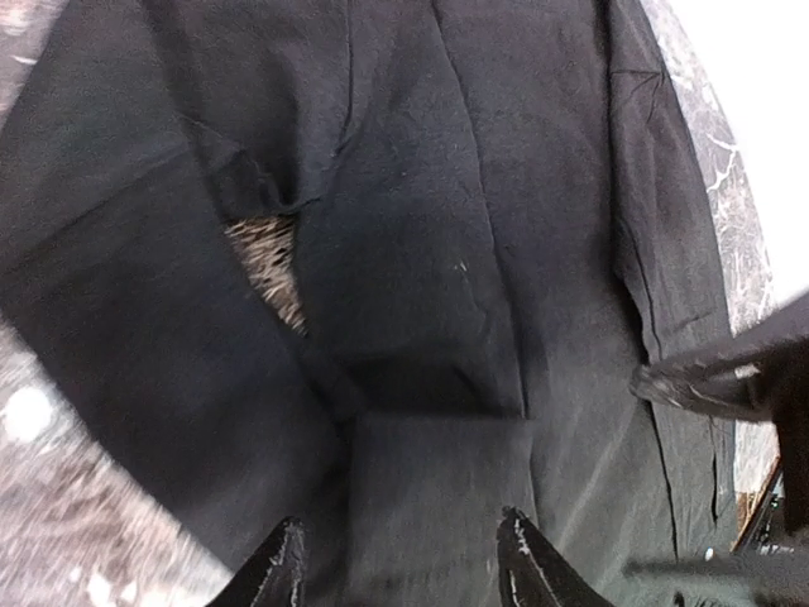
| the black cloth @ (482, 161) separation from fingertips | 16.1 centimeters |
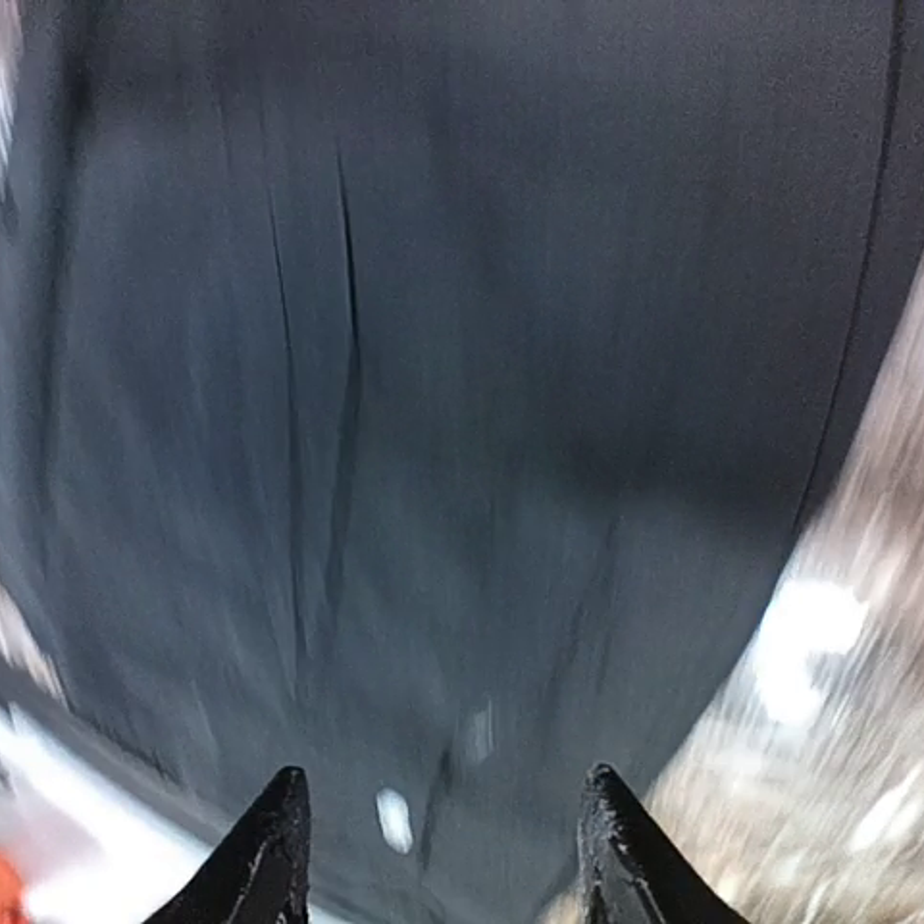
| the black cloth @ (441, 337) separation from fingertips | 11.0 centimeters |
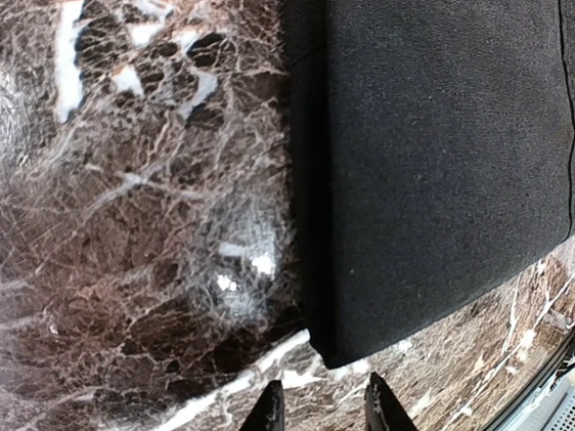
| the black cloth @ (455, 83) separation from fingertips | 10.2 centimeters |
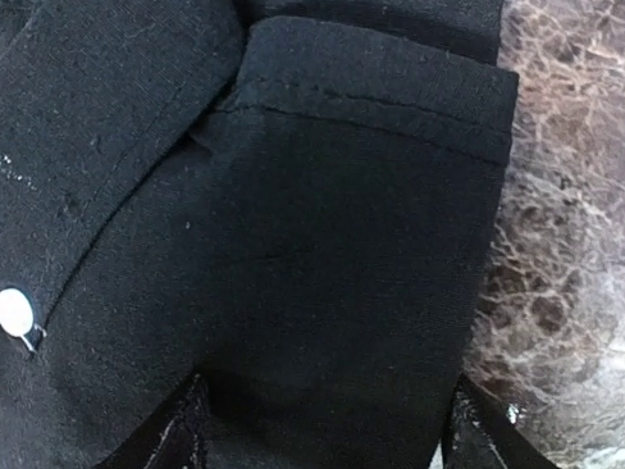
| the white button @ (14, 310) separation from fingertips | 8.3 centimeters |
